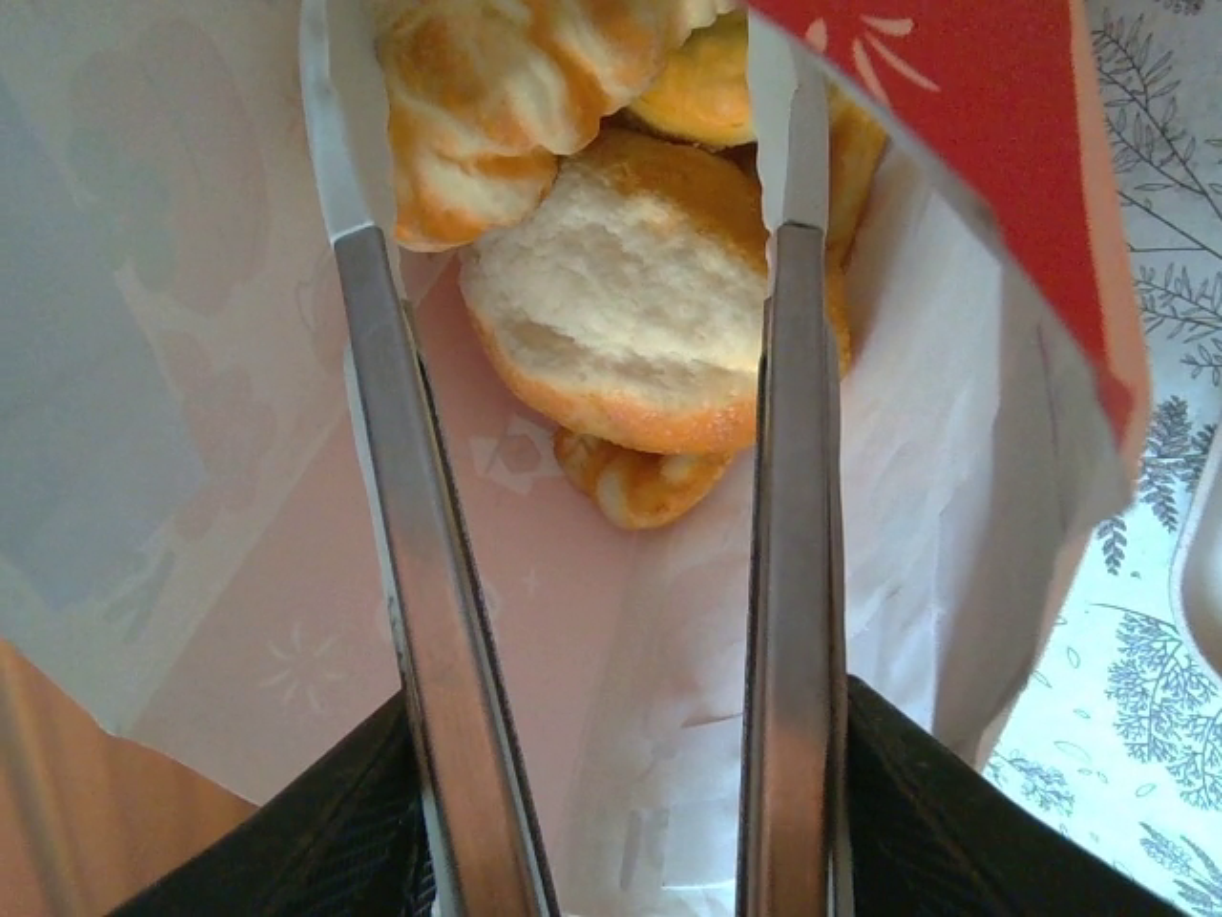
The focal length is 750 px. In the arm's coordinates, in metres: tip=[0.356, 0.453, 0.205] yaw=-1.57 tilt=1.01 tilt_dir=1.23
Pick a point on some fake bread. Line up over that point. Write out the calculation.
Fake bread: at (631, 289)
Where the gripper would land: (1199, 509)
Offset right in the picture ≈ -0.085 m
Offset up in the picture ≈ 0.059 m
Picture right, in the arm's axes = (cos(yaw), sin(yaw)) = (cos(-1.57), sin(-1.57)) = (0.001, -1.000)
Picture up, in the arm's axes = (-sin(yaw), cos(yaw)) = (1.000, 0.001)
Move = offset right × picture right + offset up × picture up = -0.085 × (0.001, -1.000) + 0.059 × (1.000, 0.001) = (0.059, 0.085) m
Target = tip + move = (0.356, 0.453) + (0.059, 0.085) = (0.415, 0.538) m
Distance to move = √(0.059² + 0.085²) = 0.103 m
Lined up already (within 0.02 m)? 0.103 ≥ 0.02, so no
